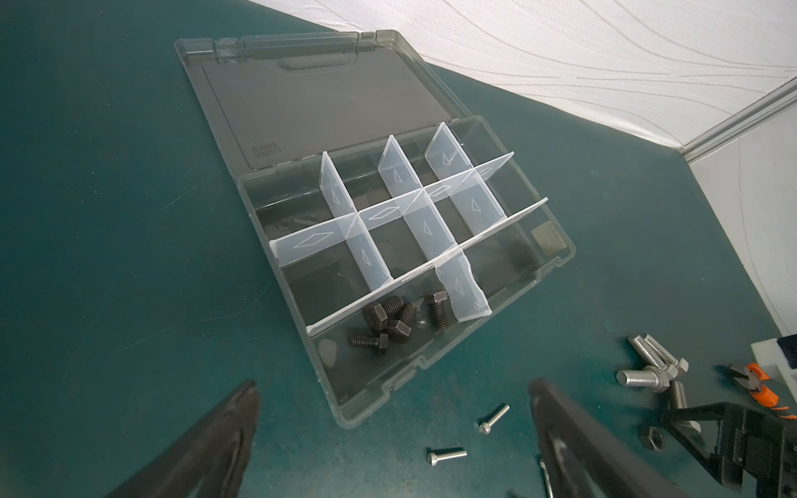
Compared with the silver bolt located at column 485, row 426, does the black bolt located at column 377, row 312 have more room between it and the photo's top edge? no
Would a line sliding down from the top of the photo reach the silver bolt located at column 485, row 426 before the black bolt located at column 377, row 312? no
